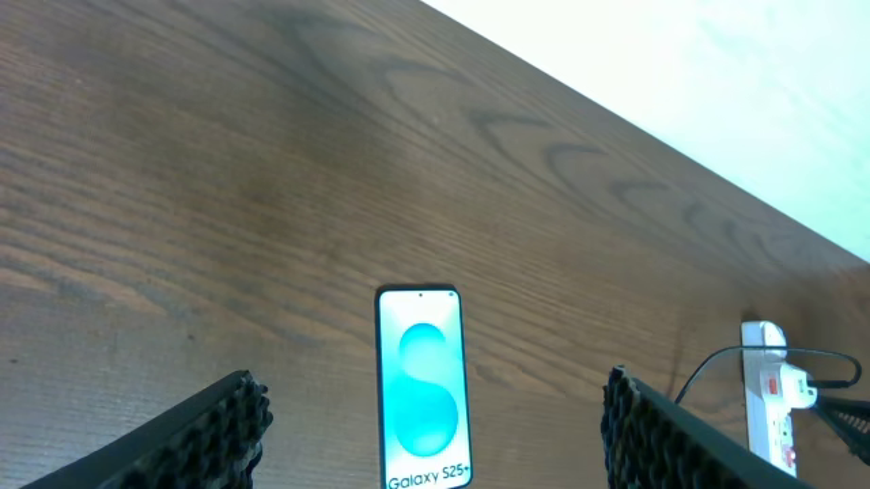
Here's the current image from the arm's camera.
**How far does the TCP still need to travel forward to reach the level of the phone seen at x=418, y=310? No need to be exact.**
227 millimetres.

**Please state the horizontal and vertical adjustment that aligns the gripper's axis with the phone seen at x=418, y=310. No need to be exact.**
Left: 17 millimetres, down: 133 millimetres.

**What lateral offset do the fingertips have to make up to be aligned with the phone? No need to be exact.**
Left: 17 millimetres.

